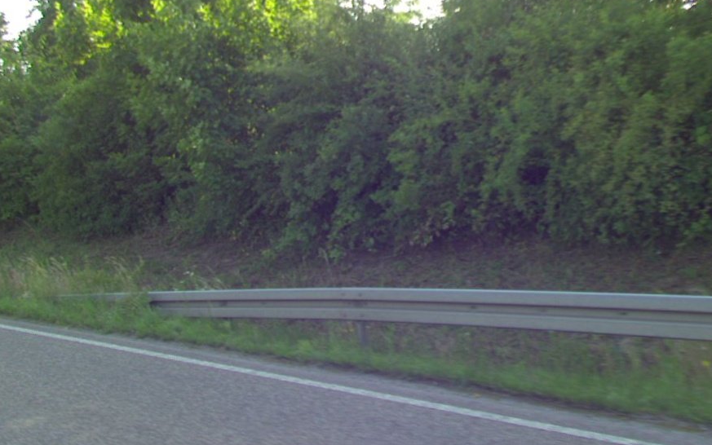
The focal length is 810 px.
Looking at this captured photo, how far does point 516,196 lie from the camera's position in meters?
11.5

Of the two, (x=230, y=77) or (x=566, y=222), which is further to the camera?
(x=230, y=77)

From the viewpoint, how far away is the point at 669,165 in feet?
30.4

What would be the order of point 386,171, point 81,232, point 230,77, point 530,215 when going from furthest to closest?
point 81,232 → point 230,77 → point 386,171 → point 530,215

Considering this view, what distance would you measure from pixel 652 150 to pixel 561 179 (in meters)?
2.77

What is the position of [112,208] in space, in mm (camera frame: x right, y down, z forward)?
(-5317, -305, 17616)

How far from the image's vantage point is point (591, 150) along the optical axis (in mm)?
11075

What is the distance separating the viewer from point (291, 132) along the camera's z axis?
45.8 feet

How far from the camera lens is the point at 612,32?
1000cm

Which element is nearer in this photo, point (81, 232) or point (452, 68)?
point (452, 68)

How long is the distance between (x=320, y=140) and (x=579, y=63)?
414 centimetres

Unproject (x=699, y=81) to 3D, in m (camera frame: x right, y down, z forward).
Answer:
(3.93, -1.57, 9.34)

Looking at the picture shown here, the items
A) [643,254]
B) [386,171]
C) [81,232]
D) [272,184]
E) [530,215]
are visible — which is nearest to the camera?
[643,254]

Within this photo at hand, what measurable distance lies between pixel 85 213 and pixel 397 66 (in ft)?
31.3

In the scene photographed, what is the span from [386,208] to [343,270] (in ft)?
3.82

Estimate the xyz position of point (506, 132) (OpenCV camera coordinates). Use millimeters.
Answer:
(2086, -1215, 11288)

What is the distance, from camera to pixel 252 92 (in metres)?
14.3

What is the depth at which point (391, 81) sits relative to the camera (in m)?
12.8

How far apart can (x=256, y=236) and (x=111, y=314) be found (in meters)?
4.88

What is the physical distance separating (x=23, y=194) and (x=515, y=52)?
13.6m

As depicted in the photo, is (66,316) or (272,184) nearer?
(66,316)

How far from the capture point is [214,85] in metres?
14.6

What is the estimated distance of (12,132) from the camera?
21.6 m
